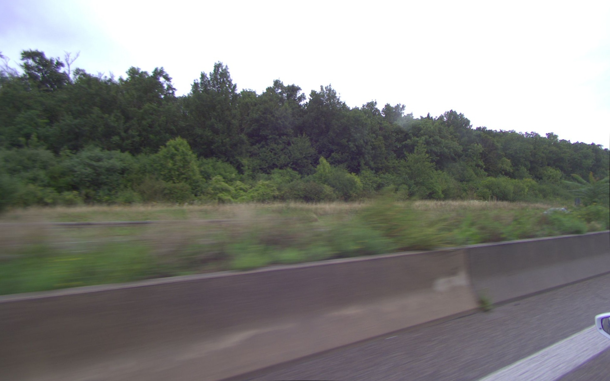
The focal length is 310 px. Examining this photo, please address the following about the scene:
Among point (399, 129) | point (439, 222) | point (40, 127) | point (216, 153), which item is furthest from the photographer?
point (399, 129)

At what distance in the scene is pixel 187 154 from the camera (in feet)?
101

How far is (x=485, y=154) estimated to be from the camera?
2856 inches

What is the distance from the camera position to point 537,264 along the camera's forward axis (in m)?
5.38

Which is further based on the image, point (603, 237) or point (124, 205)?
point (124, 205)

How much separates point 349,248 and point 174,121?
4750 cm

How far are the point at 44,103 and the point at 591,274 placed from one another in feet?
169

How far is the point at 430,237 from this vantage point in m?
4.00

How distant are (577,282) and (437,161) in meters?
65.9

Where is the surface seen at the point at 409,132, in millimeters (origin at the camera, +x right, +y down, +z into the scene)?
(19457, -10971, 59552)

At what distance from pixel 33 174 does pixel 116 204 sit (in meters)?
6.96

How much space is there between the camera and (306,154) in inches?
1769

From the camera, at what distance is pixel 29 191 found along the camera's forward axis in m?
22.9

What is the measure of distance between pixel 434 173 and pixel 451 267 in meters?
53.1

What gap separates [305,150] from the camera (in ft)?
143

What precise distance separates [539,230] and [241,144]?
3934 centimetres

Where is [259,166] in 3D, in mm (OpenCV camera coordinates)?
(-6628, -3539, 43505)

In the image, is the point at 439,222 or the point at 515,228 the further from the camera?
the point at 515,228

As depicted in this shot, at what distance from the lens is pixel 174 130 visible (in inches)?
1829

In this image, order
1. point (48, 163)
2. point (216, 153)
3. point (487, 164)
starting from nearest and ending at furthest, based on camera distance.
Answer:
point (48, 163) < point (216, 153) < point (487, 164)

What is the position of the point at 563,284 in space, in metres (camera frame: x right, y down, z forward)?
(4.41, 1.52, 5.38)

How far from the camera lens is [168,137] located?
3684 centimetres
